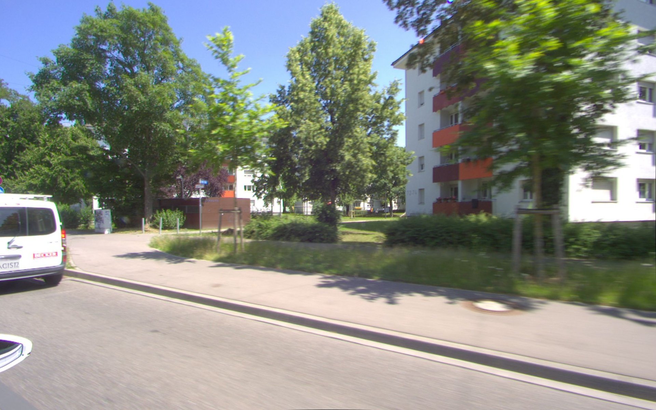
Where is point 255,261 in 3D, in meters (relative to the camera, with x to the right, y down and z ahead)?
(-1.86, 1.23, 8.55)

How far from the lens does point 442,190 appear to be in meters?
26.2

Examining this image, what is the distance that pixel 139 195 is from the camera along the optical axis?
911 inches

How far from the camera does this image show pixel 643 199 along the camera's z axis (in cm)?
1891

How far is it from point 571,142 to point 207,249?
29.8 feet

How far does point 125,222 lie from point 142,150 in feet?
15.8

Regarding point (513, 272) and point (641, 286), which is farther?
point (513, 272)

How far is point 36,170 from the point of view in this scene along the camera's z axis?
109ft

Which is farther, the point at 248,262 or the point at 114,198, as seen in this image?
the point at 114,198

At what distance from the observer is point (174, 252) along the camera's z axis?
10.4 metres

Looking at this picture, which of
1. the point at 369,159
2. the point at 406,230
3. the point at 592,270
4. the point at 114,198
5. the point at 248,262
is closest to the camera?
the point at 592,270

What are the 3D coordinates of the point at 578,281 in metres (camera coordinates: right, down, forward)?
(4.54, 1.22, 6.09)

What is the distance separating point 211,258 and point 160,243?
4.12 meters

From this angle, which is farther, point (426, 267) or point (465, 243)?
point (465, 243)

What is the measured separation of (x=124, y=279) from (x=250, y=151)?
4.95m

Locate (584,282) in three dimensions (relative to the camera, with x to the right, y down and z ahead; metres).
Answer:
(4.25, 1.14, 5.57)

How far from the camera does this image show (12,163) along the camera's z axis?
37.9 m

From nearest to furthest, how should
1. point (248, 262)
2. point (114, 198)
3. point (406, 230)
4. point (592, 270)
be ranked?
point (592, 270)
point (248, 262)
point (406, 230)
point (114, 198)

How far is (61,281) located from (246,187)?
5652cm

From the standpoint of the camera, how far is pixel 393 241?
11.6m

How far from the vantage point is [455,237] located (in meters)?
10.4

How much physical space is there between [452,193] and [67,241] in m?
24.7

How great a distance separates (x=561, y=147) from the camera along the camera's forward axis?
5800mm
